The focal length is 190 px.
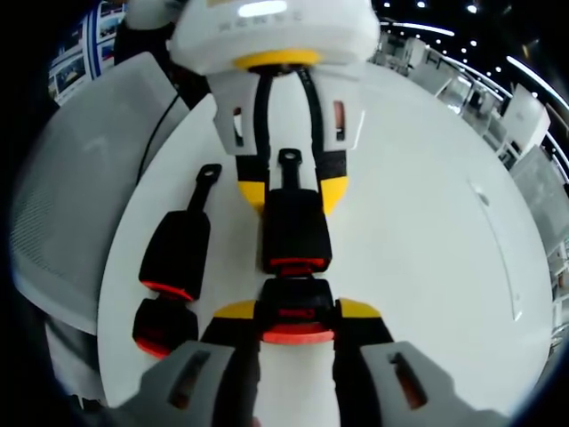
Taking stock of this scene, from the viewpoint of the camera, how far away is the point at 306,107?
1.099 feet

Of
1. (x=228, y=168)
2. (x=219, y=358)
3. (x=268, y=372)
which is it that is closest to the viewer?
(x=219, y=358)

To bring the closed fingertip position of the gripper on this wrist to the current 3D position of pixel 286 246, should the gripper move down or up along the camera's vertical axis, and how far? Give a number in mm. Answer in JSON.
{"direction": "up", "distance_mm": 41}

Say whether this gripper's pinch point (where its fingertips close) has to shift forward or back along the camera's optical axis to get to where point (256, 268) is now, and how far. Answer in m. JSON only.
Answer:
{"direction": "forward", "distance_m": 0.027}

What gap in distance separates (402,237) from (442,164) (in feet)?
0.802

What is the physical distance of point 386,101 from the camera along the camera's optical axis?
1.430ft

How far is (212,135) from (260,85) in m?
0.207

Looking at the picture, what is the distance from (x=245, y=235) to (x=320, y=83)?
137 mm

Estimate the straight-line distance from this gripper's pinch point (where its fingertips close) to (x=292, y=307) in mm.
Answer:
17

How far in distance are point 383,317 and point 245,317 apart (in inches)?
4.65

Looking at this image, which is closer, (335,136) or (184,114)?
(335,136)

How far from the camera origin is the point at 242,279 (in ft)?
0.478

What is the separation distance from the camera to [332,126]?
10.6 cm

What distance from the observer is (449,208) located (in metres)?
0.209

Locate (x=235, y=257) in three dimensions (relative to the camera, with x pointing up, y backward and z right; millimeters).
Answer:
(-34, -156, -48)

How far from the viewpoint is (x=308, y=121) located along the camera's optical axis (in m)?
0.297

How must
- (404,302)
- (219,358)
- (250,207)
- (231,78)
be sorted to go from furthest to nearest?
1. (250,207)
2. (404,302)
3. (231,78)
4. (219,358)

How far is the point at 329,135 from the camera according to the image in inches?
4.33

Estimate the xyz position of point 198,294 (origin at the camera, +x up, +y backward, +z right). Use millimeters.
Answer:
(-57, -122, -70)

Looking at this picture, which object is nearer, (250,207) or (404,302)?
(404,302)

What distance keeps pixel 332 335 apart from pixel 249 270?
8.4 cm

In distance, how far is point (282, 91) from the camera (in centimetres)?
39.0

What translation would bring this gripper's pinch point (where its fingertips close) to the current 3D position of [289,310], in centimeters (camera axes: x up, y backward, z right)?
(0.4, 1.8, -0.5)

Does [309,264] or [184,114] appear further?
[184,114]

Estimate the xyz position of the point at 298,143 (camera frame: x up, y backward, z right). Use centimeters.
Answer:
(10.6, -25.4, 1.0)

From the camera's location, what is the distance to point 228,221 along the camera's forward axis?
0.576 ft

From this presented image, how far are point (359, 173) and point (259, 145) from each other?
154mm
